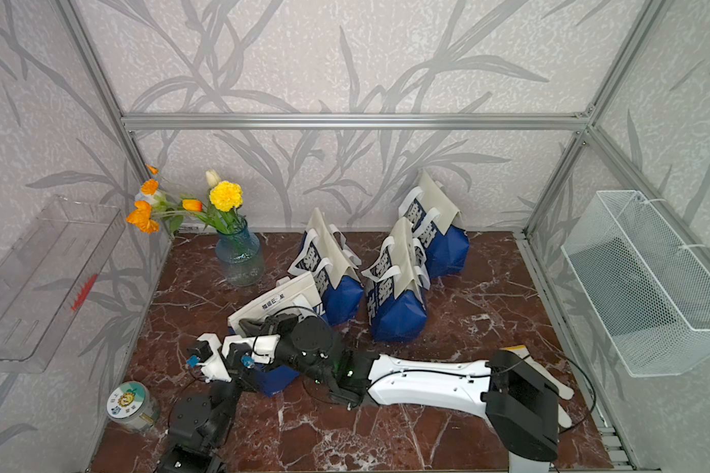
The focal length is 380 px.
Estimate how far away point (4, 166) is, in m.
0.651
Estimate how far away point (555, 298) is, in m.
1.122
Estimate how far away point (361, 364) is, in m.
0.602
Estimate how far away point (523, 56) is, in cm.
86.5
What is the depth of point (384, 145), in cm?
104.5
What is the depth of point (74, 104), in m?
0.824
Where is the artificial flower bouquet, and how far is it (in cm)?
(151, 204), 92.3 cm
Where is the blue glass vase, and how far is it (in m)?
(239, 258), 1.010 m
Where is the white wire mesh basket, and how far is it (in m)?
(625, 291), 1.071 m
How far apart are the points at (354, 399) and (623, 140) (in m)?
0.873
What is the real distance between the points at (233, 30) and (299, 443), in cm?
91.7
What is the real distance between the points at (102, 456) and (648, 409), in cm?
118.6
